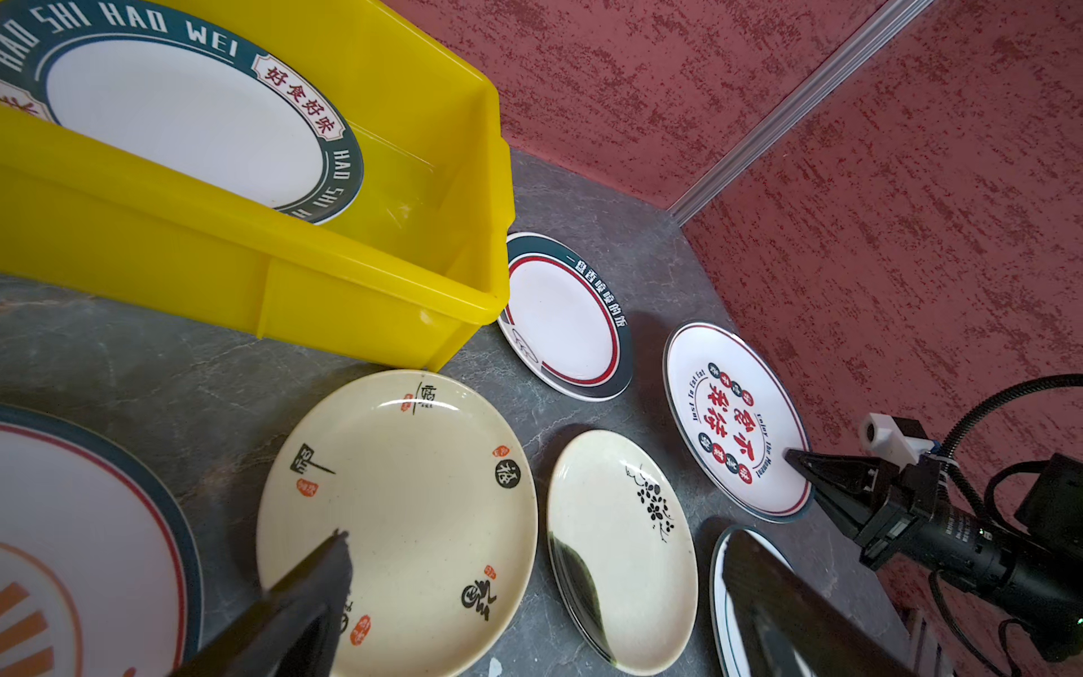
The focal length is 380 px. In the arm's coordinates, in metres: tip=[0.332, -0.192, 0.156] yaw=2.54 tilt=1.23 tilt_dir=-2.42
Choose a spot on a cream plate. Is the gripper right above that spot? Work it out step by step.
Cream plate: at (398, 498)
Where the gripper would land: (367, 614)
Offset right in the image: about 0.003 m
Offset up in the image: about 0.052 m
Image right, in the arm's axes = (cos(yaw), sin(yaw)) = (cos(2.54), sin(2.54)) = (-0.824, 0.566)
Image up, in the arm's axes = (-sin(yaw), cos(yaw)) = (-0.566, -0.824)
Move = offset right * image right + offset up * image up = 0.003 * (-0.824, 0.566) + 0.052 * (-0.566, -0.824) = (-0.032, -0.041) m
Goal = tip + move = (0.332, -0.192) + (-0.032, -0.041) = (0.300, -0.233) m
Length of the move = sqrt((-0.032)^2 + (-0.041)^2) = 0.052 m
Lined up (within 0.02 m)? 0.052 >= 0.02, so no
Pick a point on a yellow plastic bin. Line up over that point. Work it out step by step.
Yellow plastic bin: at (175, 246)
Where the gripper would land: (367, 614)
Offset right in the image: about -0.127 m
Offset up in the image: about 0.111 m
Image right, in the arm's axes = (cos(yaw), sin(yaw)) = (cos(2.54), sin(2.54)) = (-0.824, 0.566)
Image up, in the arm's axes = (-sin(yaw), cos(yaw)) = (-0.566, -0.824)
Move = offset right * image right + offset up * image up = -0.127 * (-0.824, 0.566) + 0.111 * (-0.566, -0.824) = (0.042, -0.163) m
Goal = tip + move = (0.332, -0.192) + (0.042, -0.163) = (0.374, -0.355) m
Length of the move = sqrt(0.042^2 + (-0.163)^2) = 0.168 m
Lined up to begin with (within 0.02 m)? 0.168 >= 0.02, so no
